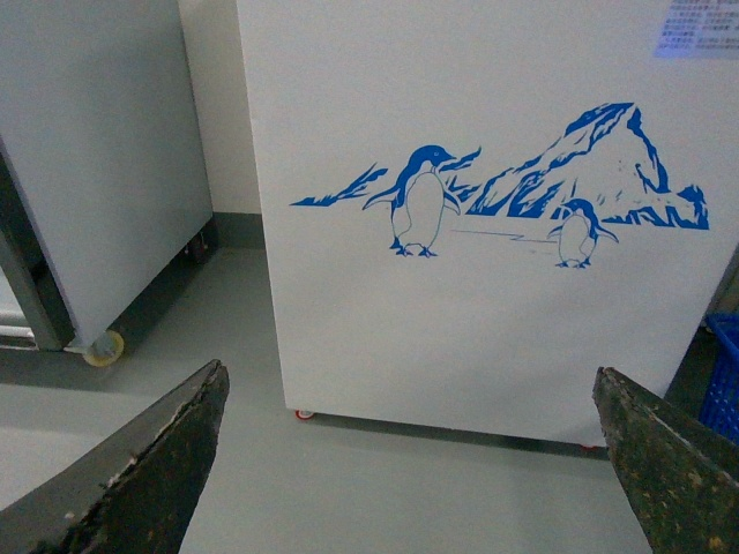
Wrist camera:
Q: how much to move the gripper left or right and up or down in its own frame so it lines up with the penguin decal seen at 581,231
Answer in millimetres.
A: right by 210mm and down by 120mm
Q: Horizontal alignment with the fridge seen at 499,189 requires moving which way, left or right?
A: right
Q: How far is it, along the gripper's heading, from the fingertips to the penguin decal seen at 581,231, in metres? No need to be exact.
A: 0.36m
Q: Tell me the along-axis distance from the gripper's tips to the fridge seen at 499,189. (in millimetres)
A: 373mm
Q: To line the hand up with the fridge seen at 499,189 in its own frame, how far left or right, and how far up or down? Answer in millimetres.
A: right by 123mm and down by 81mm
